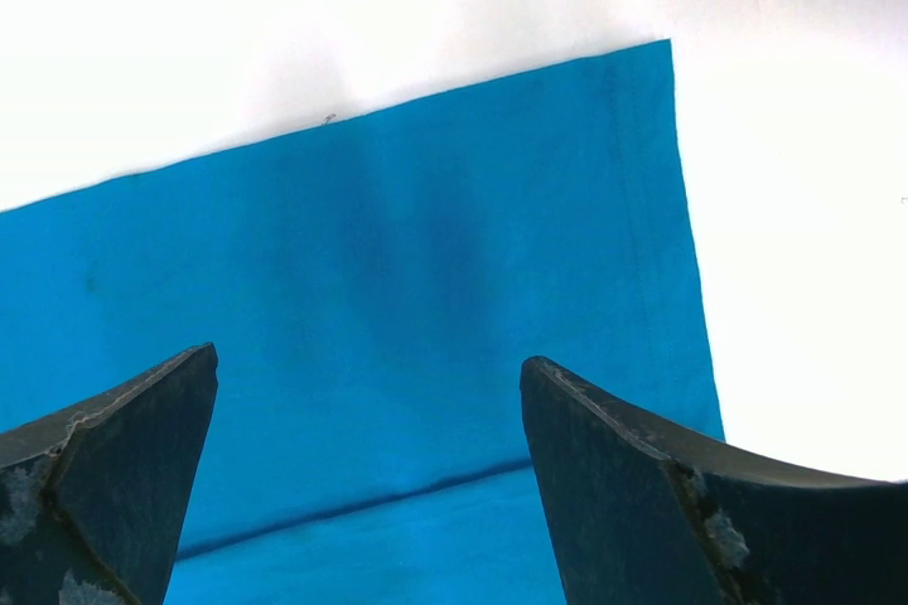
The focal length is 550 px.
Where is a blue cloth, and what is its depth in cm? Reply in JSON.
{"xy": [438, 238], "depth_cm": 21.5}
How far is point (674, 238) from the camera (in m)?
0.202
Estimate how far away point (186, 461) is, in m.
0.129
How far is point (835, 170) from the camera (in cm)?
19.1
